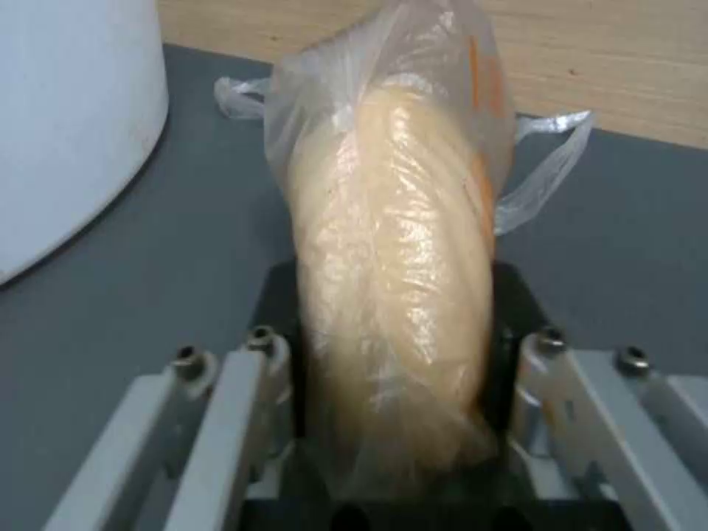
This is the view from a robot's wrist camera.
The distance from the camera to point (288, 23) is 25cm.
